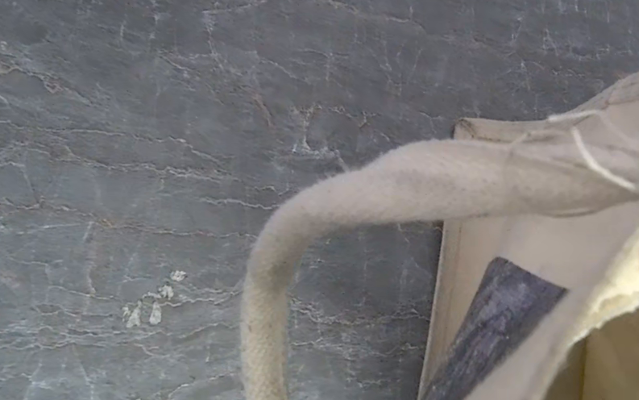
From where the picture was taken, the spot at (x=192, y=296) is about 32 cm away.
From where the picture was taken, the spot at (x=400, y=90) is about 35 cm away.
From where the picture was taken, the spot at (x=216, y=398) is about 31 cm away.
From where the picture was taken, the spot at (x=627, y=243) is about 7 cm away.
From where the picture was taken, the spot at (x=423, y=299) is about 33 cm away.
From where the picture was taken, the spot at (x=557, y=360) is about 7 cm away.
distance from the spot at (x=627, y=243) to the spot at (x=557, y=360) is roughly 2 cm
